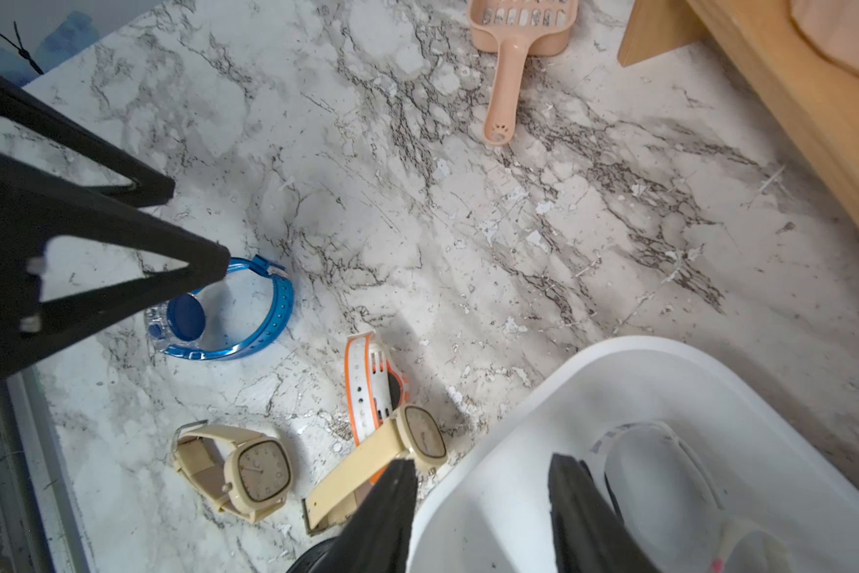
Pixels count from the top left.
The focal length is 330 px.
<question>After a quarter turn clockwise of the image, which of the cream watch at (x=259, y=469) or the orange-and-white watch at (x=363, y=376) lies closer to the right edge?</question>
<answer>the orange-and-white watch</answer>
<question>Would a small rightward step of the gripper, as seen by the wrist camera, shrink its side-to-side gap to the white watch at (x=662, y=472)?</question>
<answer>yes</answer>
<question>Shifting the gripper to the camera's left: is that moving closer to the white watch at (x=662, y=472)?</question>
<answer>no</answer>
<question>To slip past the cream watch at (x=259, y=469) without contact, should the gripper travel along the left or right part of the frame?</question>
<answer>right</answer>
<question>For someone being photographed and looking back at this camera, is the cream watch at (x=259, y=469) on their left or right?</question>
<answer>right</answer>
